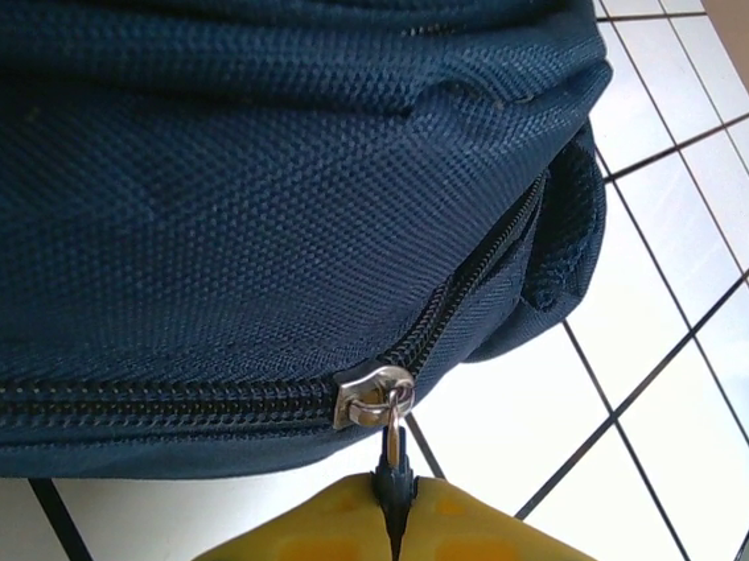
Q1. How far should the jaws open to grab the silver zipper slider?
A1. 0.5 inches.

